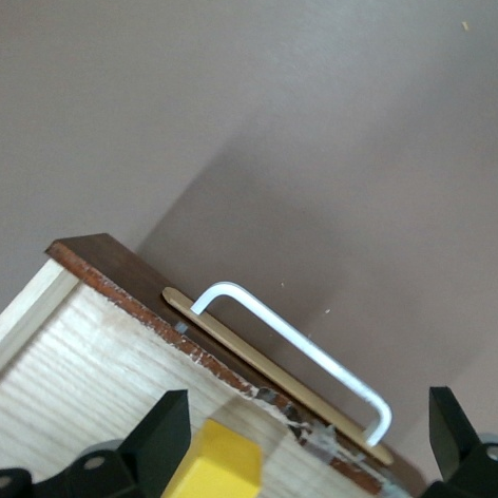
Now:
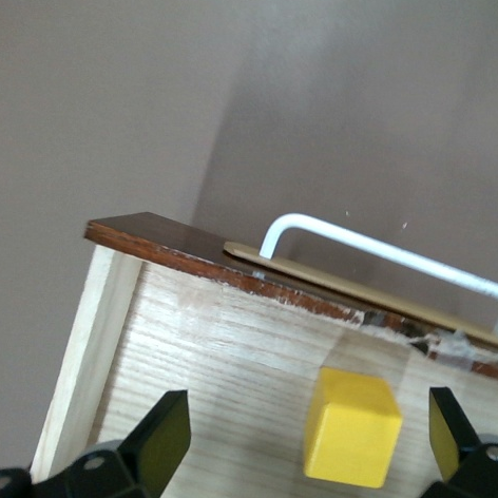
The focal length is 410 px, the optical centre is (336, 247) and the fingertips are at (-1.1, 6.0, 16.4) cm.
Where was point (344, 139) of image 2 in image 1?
[301, 222]
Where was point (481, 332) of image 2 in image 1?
[351, 432]
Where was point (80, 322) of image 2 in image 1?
[6, 317]
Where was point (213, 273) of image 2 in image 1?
[145, 318]
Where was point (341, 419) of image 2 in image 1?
[207, 473]
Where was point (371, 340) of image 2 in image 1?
[259, 409]
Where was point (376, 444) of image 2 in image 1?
out of view
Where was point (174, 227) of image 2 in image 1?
[126, 258]
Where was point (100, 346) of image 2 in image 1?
[13, 340]
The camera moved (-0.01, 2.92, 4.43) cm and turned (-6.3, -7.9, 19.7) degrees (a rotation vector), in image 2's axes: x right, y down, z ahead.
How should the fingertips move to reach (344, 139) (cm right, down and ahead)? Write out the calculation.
Match in image 1: (301, 222)
Lens distortion: small
Without the rotation = (301, 222) rotated by (6.3, 7.9, -19.7) degrees = (342, 181)
Shift in y = 181 − 139 = 42 px
Pixels from centre = 181 − 247 = -66 px
Depth = (focal length × move down − pixels from centre × move ahead) ÷ shift = (410 × 2.92 − (-66) × 4.43) ÷ 42 = (1197.2 − (-292.38)) ÷ 42 = 1489.58 ÷ 42 = 35.5 cm
Right of the camera = (x − centre x) × depth ÷ focal length = (344 − 336) × 35.5 ÷ 410 = 0.7 cm
Down from the camera = (y − centre y) × depth ÷ focal length = (139 − 247) × 35.5 ÷ 410 = -9.4 cm
From the fingertips = (right, down, depth) − fingertips = (0.7, -9.4, 35.5) − (-1.1, 6.0, 16.4) = (1.8, -15.4, 19.1) cm
Between the fingers? no
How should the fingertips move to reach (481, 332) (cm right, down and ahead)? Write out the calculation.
Match in image 1: (351, 432)
Lens distortion: small
Without the rotation = (351, 432) rotated by (6.3, 7.9, -19.7) degrees = (459, 360)
Shift in y = 360 − 332 = 28 px
Pixels from centre = 360 − 247 = 113 px
Depth = (focal length × move down − pixels from centre × move ahead) ÷ shift = (410 × 2.92 − 113 × 4.43) ÷ 28 = (1197.2 − 500.59) ÷ 28 = 696.61 ÷ 28 = 24.9 cm
Right of the camera = (x − centre x) × depth ÷ focal length = (481 − 336) × 24.9 ÷ 410 = 8.8 cm
Down from the camera = (y − centre y) × depth ÷ focal length = (332 − 247) × 24.9 ÷ 410 = 5.2 cm
From the fingertips = (right, down, depth) − fingertips = (8.8, 5.2, 24.9) − (-1.1, 6.0, 16.4) = (9.9, -0.8, 8.5) cm
Between the fingers? no
